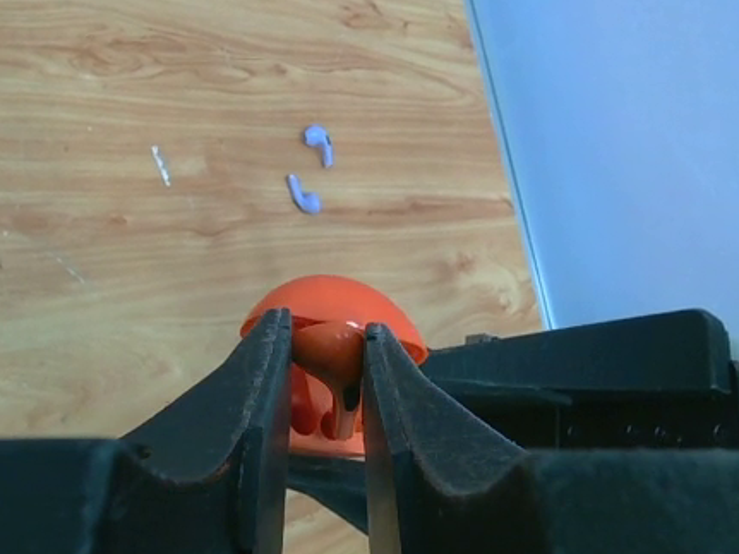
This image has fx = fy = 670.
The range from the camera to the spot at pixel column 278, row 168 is 47.4 centimeters.
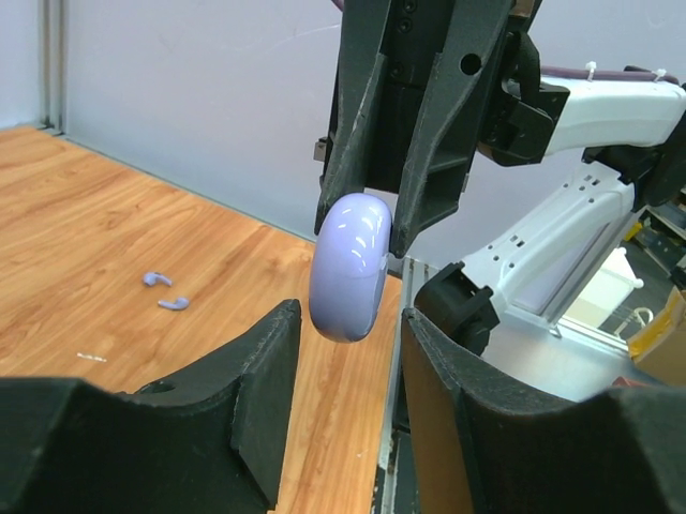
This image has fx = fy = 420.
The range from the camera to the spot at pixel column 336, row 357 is 51.5 centimeters.
